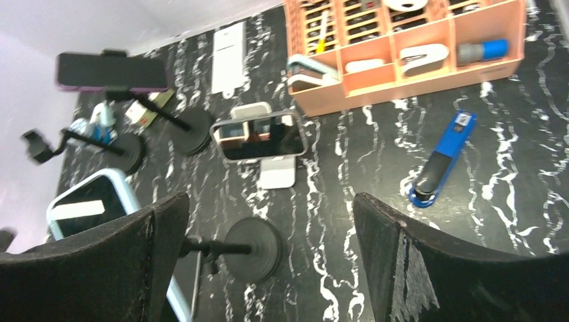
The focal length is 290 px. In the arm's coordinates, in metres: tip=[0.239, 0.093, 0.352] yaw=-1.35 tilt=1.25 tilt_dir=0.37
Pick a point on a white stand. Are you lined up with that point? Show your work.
White stand: pixel (277, 174)
Where the gripper would land, going straight down: (367, 243)
Gap right in the image ~ -0.145 m
Gap up in the image ~ 0.127 m
Image right, in the arm's axes = (cos(yaw), sin(yaw)) = (cos(-1.35), sin(-1.35)) = (0.219, -0.976)
Image up, in the arm's axes = (-sin(yaw), cos(yaw)) = (0.976, 0.219)
Move = gap right * image right + gap up * image up = -0.145 * (0.219, -0.976) + 0.127 * (0.976, 0.219) = (0.092, 0.169) m
New position = tip + move = (0.239, 0.093) + (0.092, 0.169) = (0.331, 0.262) m
Distance to move = sqrt(0.092**2 + 0.169**2) = 0.192 m
Lined up (within 0.02 m)? 0.192 >= 0.02, so no
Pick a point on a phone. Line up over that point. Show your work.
Phone: pixel (89, 72)
Where the gripper would land, going straight down: (367, 243)
Gap right in the image ~ -0.331 m
Gap up in the image ~ 0.234 m
Image right, in the arm's axes = (cos(yaw), sin(yaw)) = (cos(-1.35), sin(-1.35)) = (0.219, -0.976)
Image up, in the arm's axes = (-sin(yaw), cos(yaw)) = (0.976, 0.219)
Move = gap right * image right + gap up * image up = -0.331 * (0.219, -0.976) + 0.234 * (0.976, 0.219) = (0.156, 0.374) m
New position = tip + move = (0.239, 0.093) + (0.156, 0.374) = (0.395, 0.467) m
Distance to move = sqrt(0.156**2 + 0.374**2) = 0.405 m
Lined up before moving (within 0.02 m)? 0.405 >= 0.02, so no
